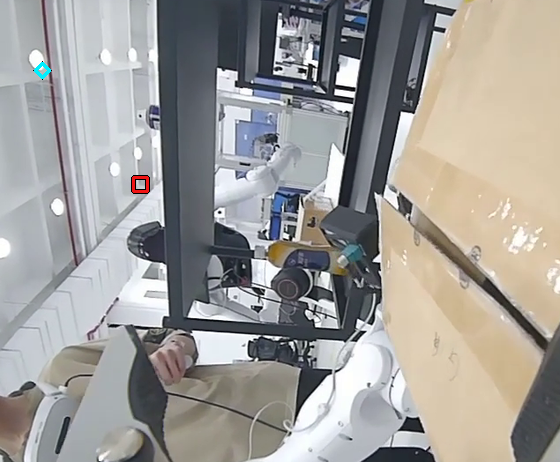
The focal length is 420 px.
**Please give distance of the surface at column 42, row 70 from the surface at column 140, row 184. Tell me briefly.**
Somewhere around 5.4 feet.

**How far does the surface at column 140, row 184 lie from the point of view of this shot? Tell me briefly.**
The surface at column 140, row 184 sits about 20.7 feet away.

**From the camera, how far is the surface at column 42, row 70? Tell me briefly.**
It's roughly 18.0 feet from the lens.

